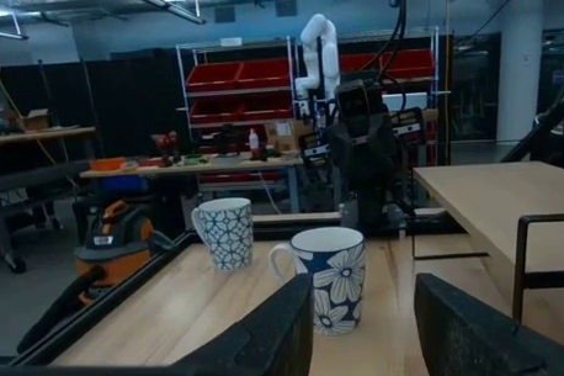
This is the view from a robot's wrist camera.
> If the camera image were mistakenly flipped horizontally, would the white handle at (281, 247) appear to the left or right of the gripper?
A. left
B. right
B
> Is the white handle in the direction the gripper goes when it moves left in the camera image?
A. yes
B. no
A
